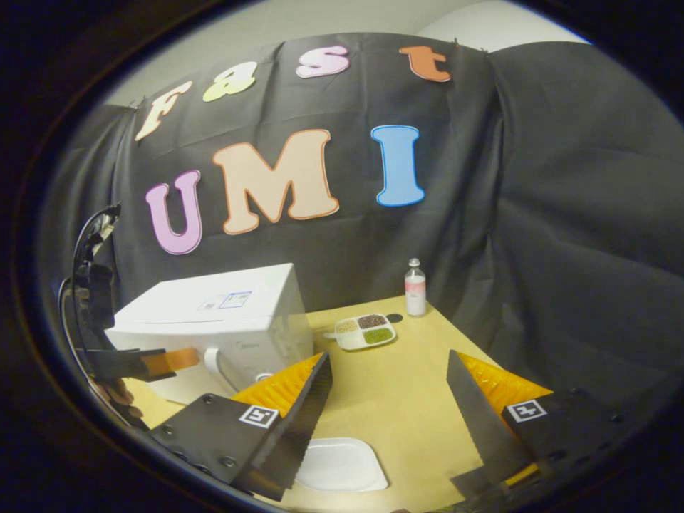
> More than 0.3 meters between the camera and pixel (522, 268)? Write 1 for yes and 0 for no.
1
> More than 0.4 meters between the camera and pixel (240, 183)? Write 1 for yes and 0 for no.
1
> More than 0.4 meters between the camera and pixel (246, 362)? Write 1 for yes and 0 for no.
0
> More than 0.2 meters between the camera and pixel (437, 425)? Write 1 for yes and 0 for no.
1
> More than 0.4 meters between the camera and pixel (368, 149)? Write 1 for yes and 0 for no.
1
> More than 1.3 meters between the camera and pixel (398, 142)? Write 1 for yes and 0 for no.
0
